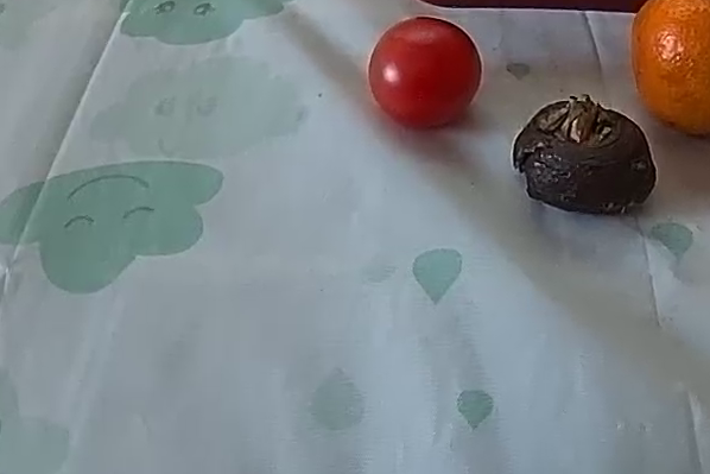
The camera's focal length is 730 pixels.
With scissors working up from the picture's bottom, which of the small orange @ [690, 44] or the dark brown wrinkled fruit @ [584, 157] do they reach first? the dark brown wrinkled fruit
If the dark brown wrinkled fruit @ [584, 157] were knocked straight sideways toward the farther of the photo's left and right edges, which edge would it head for, left or right? left
Between saying the dark brown wrinkled fruit @ [584, 157] is on the photo's right and saying it is on the photo's left, which is accurate, the second or the first? the first
With y growing downward, would a filter keeping objects whose y is greater than the y of the small orange @ [690, 44] keep the dark brown wrinkled fruit @ [584, 157]? yes
